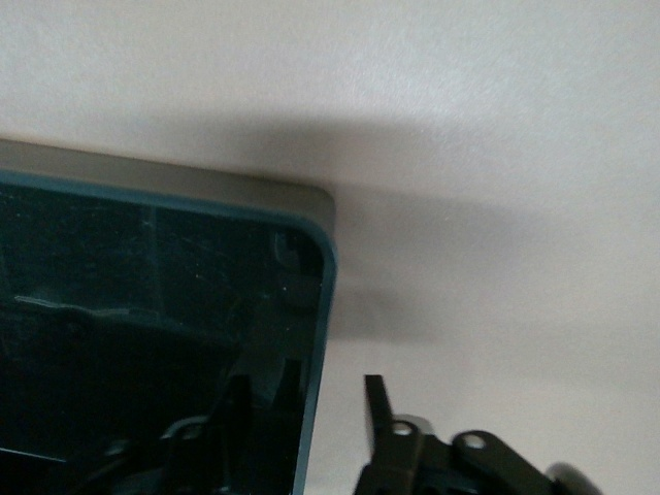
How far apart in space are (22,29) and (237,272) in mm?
155

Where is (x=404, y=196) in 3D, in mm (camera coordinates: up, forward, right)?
(26, 196, 35)

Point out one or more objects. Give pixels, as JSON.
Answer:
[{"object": "black box", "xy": [324, 264]}]

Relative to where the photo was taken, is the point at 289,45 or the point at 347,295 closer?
the point at 289,45

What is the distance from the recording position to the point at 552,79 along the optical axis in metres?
0.173

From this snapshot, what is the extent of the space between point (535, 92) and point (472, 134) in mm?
31

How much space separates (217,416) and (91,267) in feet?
0.421

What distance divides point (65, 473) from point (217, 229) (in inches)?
4.65

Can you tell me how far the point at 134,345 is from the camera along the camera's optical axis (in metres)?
0.222

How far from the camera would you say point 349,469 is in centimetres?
26.2

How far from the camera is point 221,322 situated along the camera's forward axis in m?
0.212

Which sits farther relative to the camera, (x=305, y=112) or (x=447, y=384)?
(x=447, y=384)

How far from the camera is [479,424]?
238 mm

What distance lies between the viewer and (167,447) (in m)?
0.110

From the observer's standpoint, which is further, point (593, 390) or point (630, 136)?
point (593, 390)

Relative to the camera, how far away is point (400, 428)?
0.377 feet

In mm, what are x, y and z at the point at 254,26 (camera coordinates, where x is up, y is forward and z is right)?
(101, 179, -35)

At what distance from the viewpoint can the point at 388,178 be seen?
0.637ft
